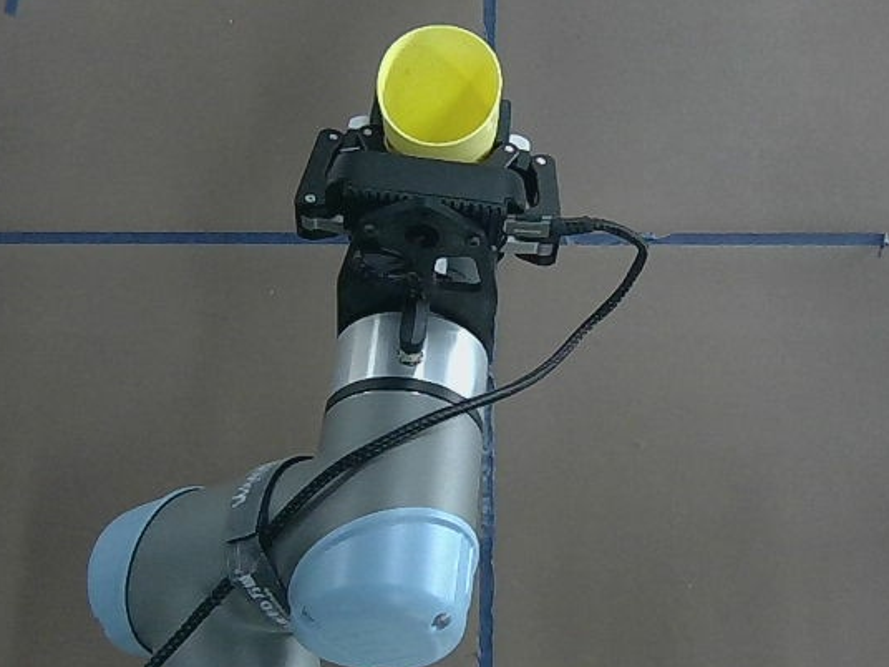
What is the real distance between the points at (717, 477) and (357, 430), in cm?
39.2
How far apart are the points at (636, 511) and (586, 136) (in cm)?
31.1
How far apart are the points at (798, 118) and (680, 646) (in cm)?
43.6
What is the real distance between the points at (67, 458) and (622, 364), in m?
0.408
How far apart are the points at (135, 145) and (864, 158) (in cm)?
58.3
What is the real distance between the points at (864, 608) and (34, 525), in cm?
58.2
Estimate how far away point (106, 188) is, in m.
0.911
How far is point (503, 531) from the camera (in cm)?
81.7
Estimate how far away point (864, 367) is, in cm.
86.3
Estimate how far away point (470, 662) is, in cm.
78.3
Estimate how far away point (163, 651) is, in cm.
52.9
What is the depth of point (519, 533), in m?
0.816
